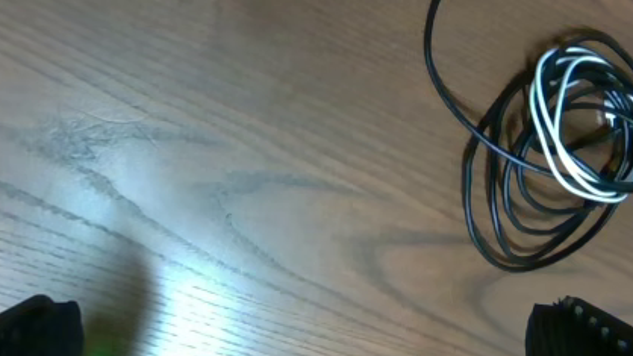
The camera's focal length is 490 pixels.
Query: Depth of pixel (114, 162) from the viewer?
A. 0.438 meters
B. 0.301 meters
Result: B
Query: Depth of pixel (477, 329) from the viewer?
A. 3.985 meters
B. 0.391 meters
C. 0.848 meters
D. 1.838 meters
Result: B
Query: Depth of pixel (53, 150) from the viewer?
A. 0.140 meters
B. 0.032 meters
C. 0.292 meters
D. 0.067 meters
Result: C
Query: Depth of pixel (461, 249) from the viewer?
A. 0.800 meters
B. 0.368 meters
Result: B
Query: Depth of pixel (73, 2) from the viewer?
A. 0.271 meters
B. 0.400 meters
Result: A
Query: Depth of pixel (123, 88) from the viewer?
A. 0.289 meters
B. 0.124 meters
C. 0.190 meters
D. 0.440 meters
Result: A
